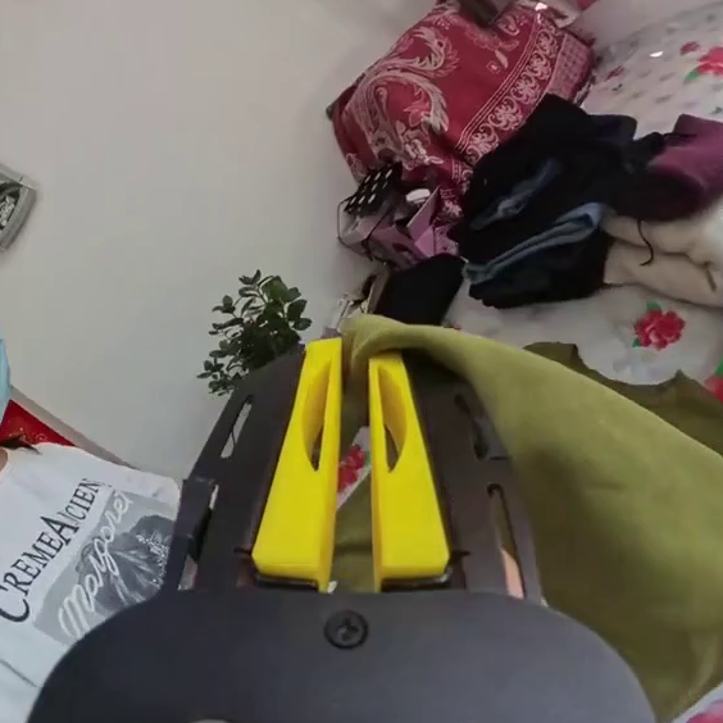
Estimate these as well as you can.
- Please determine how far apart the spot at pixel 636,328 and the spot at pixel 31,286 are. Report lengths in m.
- 1.758 m
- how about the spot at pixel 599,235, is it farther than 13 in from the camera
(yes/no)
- yes
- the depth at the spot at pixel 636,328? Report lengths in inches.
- 18.0 in
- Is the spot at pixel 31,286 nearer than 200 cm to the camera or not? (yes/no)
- yes
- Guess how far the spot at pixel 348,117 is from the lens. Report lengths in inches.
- 43.0 in
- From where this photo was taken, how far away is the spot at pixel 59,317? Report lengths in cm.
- 104.4 cm
